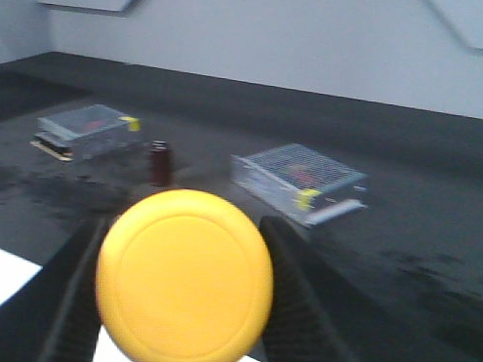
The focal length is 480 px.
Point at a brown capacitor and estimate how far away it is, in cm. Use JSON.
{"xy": [159, 163], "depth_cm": 59.7}
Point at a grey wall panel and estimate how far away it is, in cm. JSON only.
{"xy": [261, 22], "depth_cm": 101.5}
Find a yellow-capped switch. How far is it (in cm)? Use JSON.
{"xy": [183, 281], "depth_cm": 9.6}
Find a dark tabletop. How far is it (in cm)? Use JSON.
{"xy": [418, 237], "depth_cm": 52.0}
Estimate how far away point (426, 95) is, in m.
0.916
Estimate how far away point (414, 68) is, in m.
0.910
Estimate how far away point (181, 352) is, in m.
0.099
